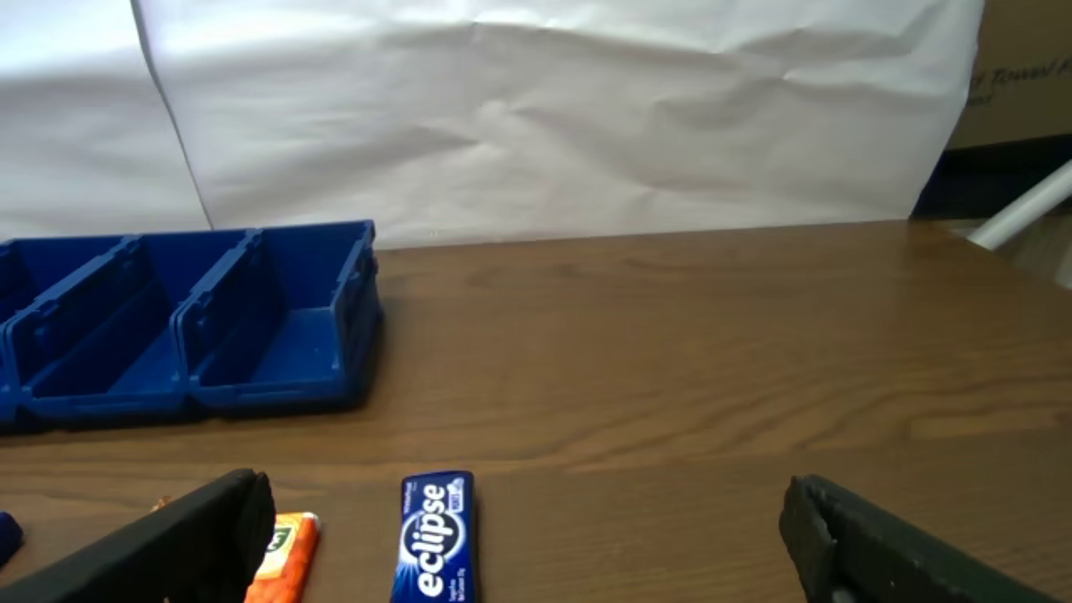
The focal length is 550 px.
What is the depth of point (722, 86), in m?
0.553
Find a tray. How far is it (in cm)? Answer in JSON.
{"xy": [287, 359], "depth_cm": 42.9}
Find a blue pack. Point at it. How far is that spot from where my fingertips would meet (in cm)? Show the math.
Where the fingertips would meet: at (534, 475), depth ≈ 9.9 cm
Blue pack: at (438, 536), depth ≈ 26.0 cm
Forward = object depth − fingertip depth = 26.0 − 9.9 = 16.1 cm
Right of the fingertips ≈ -4.5 cm
Down from the fingertips ≈ 7.9 cm
Total distance = √(forward² + right² + down²) = √(16.1² + (-4.5)² + 7.9²) = 18.5 cm
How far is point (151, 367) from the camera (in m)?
0.424
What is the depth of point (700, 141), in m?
0.581
